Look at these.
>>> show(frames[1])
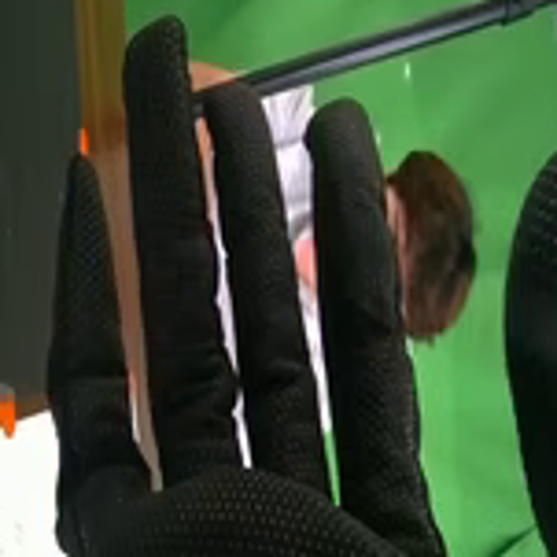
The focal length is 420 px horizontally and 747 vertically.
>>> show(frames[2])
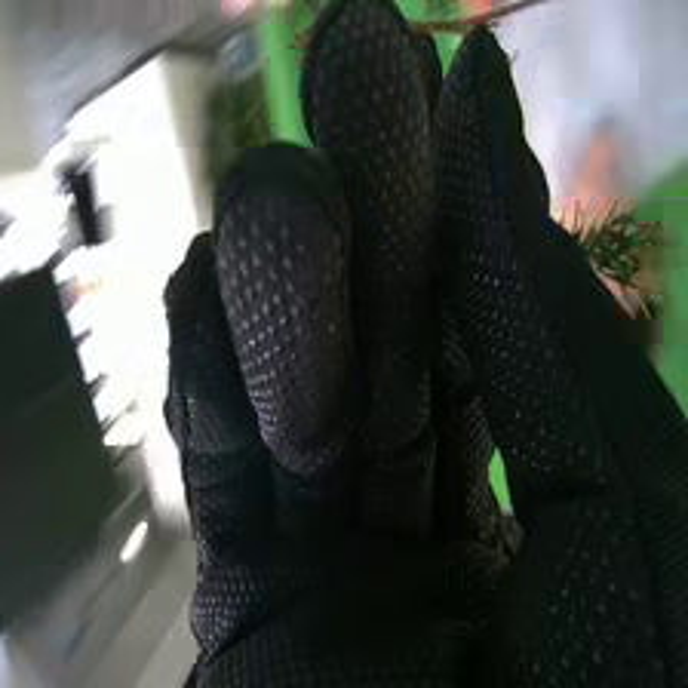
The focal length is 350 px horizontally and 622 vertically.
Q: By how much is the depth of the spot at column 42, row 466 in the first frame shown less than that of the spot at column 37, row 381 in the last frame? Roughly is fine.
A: 18 inches
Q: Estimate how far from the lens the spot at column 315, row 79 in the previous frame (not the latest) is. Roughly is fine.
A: 20 inches
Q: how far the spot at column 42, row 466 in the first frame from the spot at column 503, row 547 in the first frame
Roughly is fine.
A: 52 inches
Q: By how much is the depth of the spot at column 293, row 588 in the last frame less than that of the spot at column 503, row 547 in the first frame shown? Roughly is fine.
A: 45 inches
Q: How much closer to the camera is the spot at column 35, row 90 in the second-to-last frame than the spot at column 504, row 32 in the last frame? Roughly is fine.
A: 16 inches
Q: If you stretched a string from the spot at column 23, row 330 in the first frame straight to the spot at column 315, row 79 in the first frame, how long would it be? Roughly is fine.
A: 14 inches
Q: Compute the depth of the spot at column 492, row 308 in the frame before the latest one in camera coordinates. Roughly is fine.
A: 51 inches
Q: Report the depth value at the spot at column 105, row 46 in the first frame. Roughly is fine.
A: 17 inches
